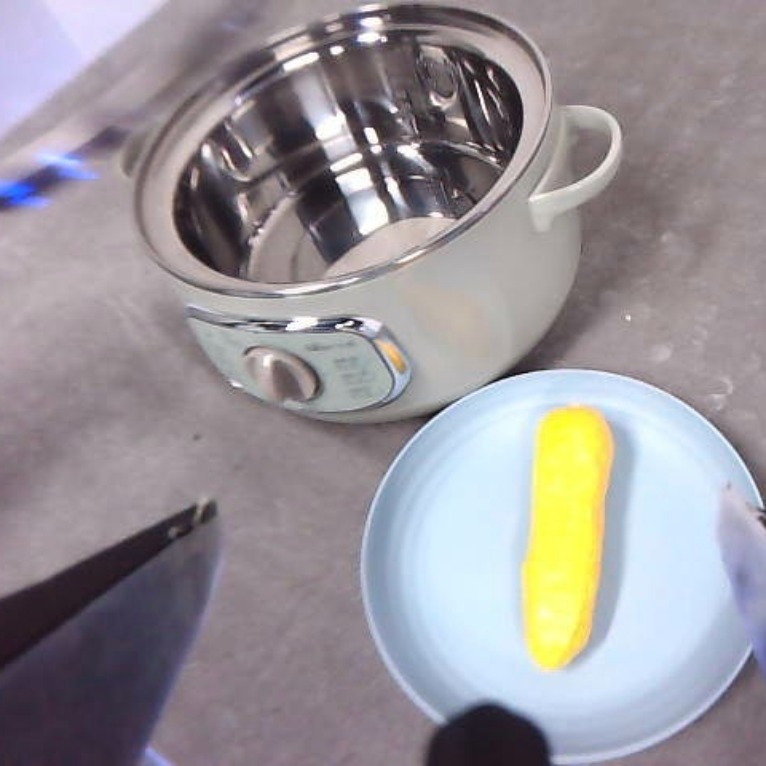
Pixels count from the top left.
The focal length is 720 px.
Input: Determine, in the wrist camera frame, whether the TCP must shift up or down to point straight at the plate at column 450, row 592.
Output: Down.
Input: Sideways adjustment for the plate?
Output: 13 mm to the left.
